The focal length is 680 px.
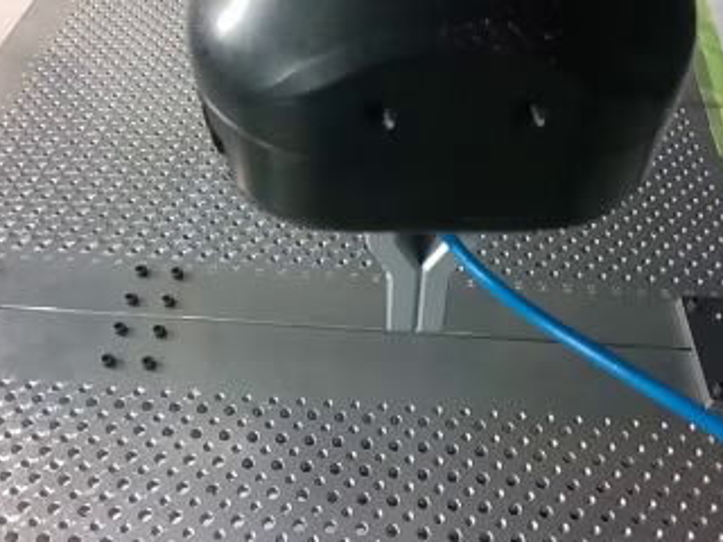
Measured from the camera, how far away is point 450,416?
1.618 ft

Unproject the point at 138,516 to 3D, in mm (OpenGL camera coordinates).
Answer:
(-145, -160, -444)

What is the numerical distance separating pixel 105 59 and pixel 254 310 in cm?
41.3

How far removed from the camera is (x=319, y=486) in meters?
0.457

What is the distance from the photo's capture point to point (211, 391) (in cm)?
50.3

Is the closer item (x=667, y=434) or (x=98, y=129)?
(x=667, y=434)

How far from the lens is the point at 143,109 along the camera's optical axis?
730 millimetres

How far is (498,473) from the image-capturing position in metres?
0.465

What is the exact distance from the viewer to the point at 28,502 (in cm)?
44.8

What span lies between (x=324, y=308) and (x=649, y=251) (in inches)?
11.40

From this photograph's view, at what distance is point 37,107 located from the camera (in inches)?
28.75

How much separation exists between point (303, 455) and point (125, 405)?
13.6cm

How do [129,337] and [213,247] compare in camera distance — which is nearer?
[129,337]

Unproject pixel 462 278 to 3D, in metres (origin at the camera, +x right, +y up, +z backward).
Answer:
(0.085, -0.007, -0.580)

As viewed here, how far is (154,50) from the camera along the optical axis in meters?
0.802

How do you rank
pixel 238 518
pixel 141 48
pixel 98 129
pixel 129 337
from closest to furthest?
pixel 238 518 → pixel 129 337 → pixel 98 129 → pixel 141 48

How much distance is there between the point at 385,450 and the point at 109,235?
0.314 meters

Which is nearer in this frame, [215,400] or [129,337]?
[215,400]

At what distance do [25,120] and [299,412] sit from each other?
1.484 ft

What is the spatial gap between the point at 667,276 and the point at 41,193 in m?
0.565

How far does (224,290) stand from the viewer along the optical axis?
568mm

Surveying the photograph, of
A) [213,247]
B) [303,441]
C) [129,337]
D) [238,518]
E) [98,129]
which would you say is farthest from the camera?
[98,129]

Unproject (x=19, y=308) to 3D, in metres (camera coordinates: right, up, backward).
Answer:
(-0.274, -0.030, -0.552)
